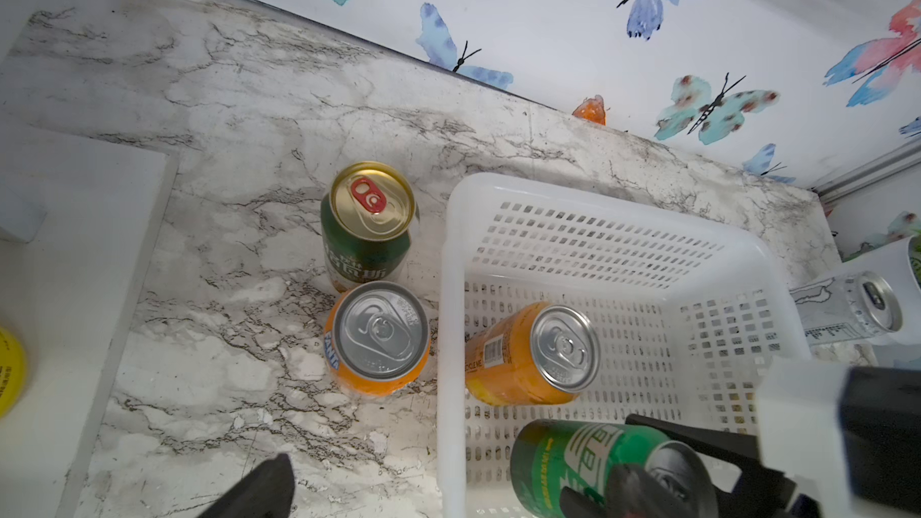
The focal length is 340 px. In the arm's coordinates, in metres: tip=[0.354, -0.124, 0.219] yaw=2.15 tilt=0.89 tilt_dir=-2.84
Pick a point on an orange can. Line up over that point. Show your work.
Orange can: at (533, 360)
Where the gripper would land: (369, 446)
Error right in the picture ≈ 0.082 m
Error up in the picture ≈ 0.048 m
Picture right, in the arm's axes = (cos(yaw), sin(yaw)) = (cos(2.15), sin(2.15)) = (-0.547, 0.837)
Picture up, in the arm's axes = (-sin(yaw), cos(yaw)) = (-0.837, -0.547)
Move = error right × picture right + error up × picture up = 0.082 × (-0.547, 0.837) + 0.048 × (-0.837, -0.547) = (-0.085, 0.042) m
New position = tip + move = (0.354, -0.124) + (-0.085, 0.042) = (0.269, -0.082) m
Distance to move = √((-0.085)² + 0.042²) = 0.095 m
Already lined up (within 0.02 m)? 0.095 ≥ 0.02, so no
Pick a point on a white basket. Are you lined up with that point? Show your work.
White basket: at (675, 282)
Where the gripper would land: (369, 446)
Error right in the picture ≈ 0.326 m
Error up in the picture ≈ 0.156 m
Picture right, in the arm's axes = (cos(yaw), sin(yaw)) = (cos(2.15), sin(2.15)) = (-0.547, 0.837)
Picture up, in the arm's axes = (-sin(yaw), cos(yaw)) = (-0.837, -0.547)
Move = error right × picture right + error up × picture up = 0.326 × (-0.547, 0.837) + 0.156 × (-0.837, -0.547) = (-0.309, 0.188) m
New position = tip + move = (0.354, -0.124) + (-0.309, 0.188) = (0.045, 0.064) m
Distance to move = √((-0.309)² + 0.188²) = 0.362 m
Lined up (within 0.02 m)? 0.362 ≥ 0.02, so no
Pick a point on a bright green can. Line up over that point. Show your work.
Bright green can: at (563, 452)
Where the gripper would land: (369, 446)
Error right in the picture ≈ 0.090 m
Error up in the picture ≈ 0.000 m
Picture right, in the arm's axes = (cos(yaw), sin(yaw)) = (cos(2.15), sin(2.15)) = (-0.547, 0.837)
Picture up, in the arm's axes = (-sin(yaw), cos(yaw)) = (-0.837, -0.547)
Move = error right × picture right + error up × picture up = 0.090 × (-0.547, 0.837) + 0.000 × (-0.837, -0.547) = (-0.049, 0.075) m
New position = tip + move = (0.354, -0.124) + (-0.049, 0.075) = (0.305, -0.049) m
Distance to move = √((-0.049)² + 0.075²) = 0.090 m
Already lined up (within 0.02 m)? 0.090 ≥ 0.02, so no
